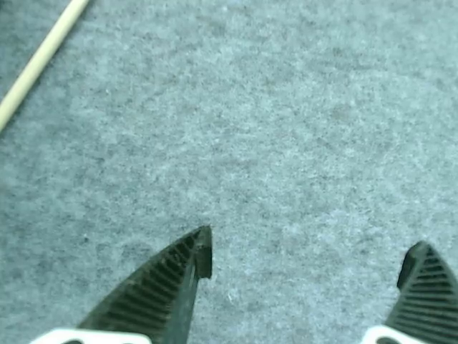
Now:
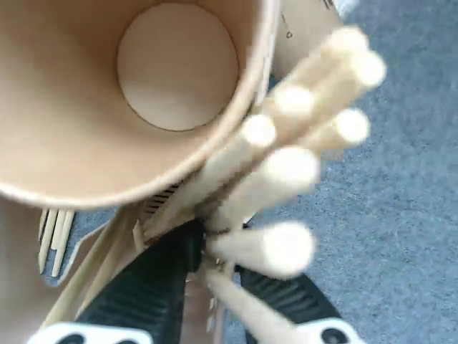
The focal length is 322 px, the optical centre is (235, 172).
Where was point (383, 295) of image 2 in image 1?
[362, 208]
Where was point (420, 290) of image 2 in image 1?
[416, 191]
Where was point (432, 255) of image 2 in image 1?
[416, 133]
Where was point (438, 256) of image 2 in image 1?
[425, 134]
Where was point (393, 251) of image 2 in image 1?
[357, 134]
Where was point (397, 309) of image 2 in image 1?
[390, 230]
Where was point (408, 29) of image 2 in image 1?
out of view
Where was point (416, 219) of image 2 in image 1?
[377, 82]
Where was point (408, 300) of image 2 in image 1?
[402, 211]
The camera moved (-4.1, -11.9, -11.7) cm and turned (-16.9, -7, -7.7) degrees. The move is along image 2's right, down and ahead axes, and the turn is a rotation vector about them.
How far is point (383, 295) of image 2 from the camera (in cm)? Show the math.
Match in image 1: (362, 208)
Lens distortion: small
Without the rotation = (362, 208) rotated by (16.9, 7, 7.7) degrees = (411, 132)
Parallax in y = 132 - 295 = -163 px
Pixels from centre = 132 - 172 = -40 px
Depth = (focal length * move down - pixels from centre * move ahead) / parallax = (322 * (-11.9) - (-40) * (-11.7)) / (-163) = (-3831.8 - 468) / (-163) = -4299.8 / (-163) = 26.4 cm
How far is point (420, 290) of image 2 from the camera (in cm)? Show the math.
Match in image 1: (416, 191)
Lens distortion: small
Without the rotation = (416, 191) rotated by (16.9, 7, 7.7) degrees = (477, 122)
Parallax in y = 122 - 290 = -168 px
Pixels from centre = 122 - 172 = -50 px
Depth = (focal length * move down - pixels from centre * move ahead) / parallax = (322 * (-11.9) - (-50) * (-11.7)) / (-168) = (-3831.8 - 585) / (-168) = -4416.8 / (-168) = 26.3 cm
